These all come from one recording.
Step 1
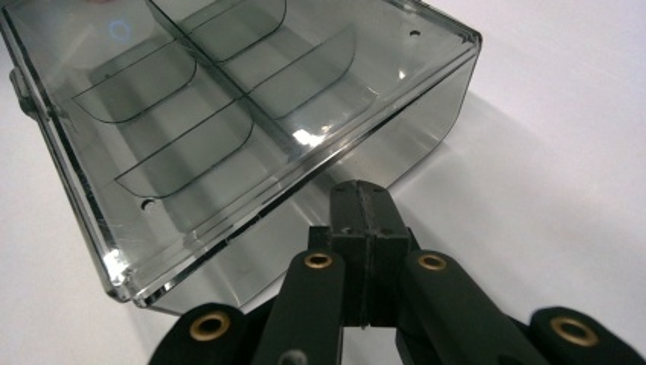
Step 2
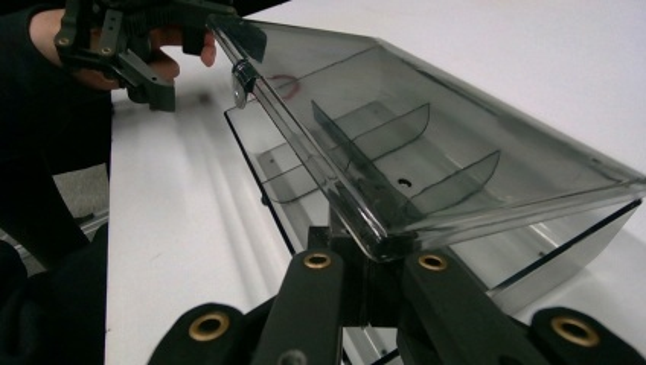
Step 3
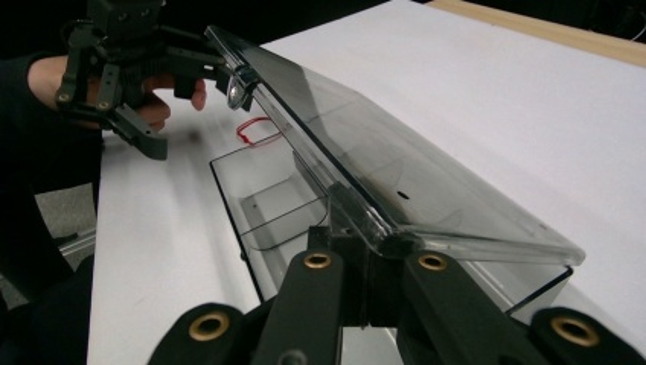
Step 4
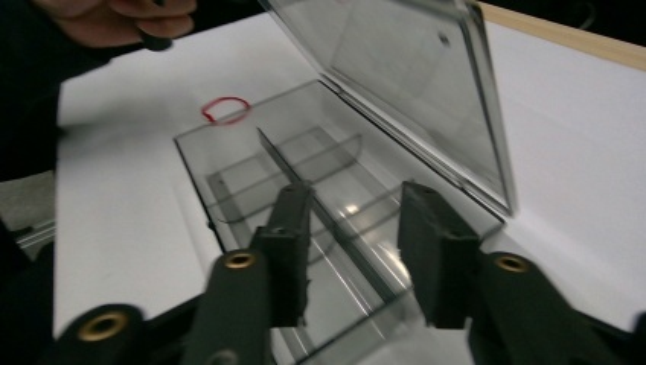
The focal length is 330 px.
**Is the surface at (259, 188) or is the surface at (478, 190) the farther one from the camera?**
The surface at (259, 188).

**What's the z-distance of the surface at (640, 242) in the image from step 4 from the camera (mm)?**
190 millimetres.

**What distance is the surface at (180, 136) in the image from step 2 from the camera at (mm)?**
300 millimetres.

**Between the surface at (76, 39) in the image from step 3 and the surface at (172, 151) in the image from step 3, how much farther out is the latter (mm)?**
104 millimetres.

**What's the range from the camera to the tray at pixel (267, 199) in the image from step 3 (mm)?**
263 millimetres.

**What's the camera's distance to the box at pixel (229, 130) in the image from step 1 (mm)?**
165 millimetres.

